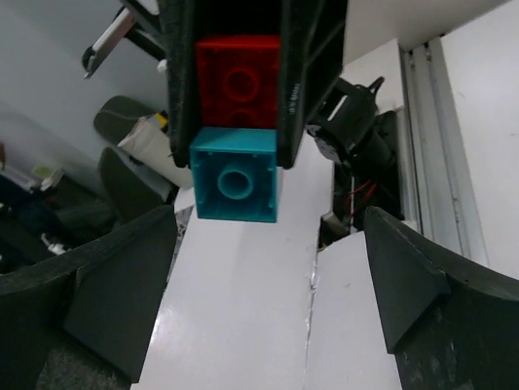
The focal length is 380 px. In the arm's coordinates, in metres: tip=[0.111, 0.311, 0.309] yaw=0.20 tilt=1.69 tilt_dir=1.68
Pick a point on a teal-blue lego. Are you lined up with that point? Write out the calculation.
Teal-blue lego: pixel (233, 160)
Where the gripper would land if lowered straight down: (269, 214)
Error right in the image: about 0.004 m
Error up in the image: about 0.005 m
Image right, in the arm's axes = (cos(yaw), sin(yaw)) = (cos(0.20), sin(0.20)) = (0.980, 0.199)
Image up, in the arm's axes = (-sin(yaw), cos(yaw)) = (-0.199, 0.980)
Move = error right * image right + error up * image up = 0.004 * (0.980, 0.199) + 0.005 * (-0.199, 0.980) = (0.003, 0.006) m
Target = tip + move = (0.111, 0.311) + (0.003, 0.006) = (0.114, 0.317) m
Distance to move = sqrt(0.003^2 + 0.006^2) = 0.007 m
Lined up (within 0.02 m)? 0.007 < 0.02, so yes
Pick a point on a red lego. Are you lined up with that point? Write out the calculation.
Red lego: pixel (238, 65)
Where the gripper would land if lowered straight down: (269, 214)
Error right in the image: about 0.021 m, after correcting for the viewing angle (in raw pixels, the point is left of the landing spot)
Error up in the image: about 0.028 m
Image right, in the arm's axes = (cos(yaw), sin(yaw)) = (cos(0.20), sin(0.20)) = (0.980, 0.199)
Image up, in the arm's axes = (-sin(yaw), cos(yaw)) = (-0.199, 0.980)
Move = error right * image right + error up * image up = 0.021 * (0.980, 0.199) + 0.028 * (-0.199, 0.980) = (0.015, 0.032) m
Target = tip + move = (0.111, 0.311) + (0.015, 0.032) = (0.126, 0.343) m
Distance to move = sqrt(0.015^2 + 0.032^2) = 0.035 m
Lined up (within 0.02 m)? 0.035 >= 0.02, so no
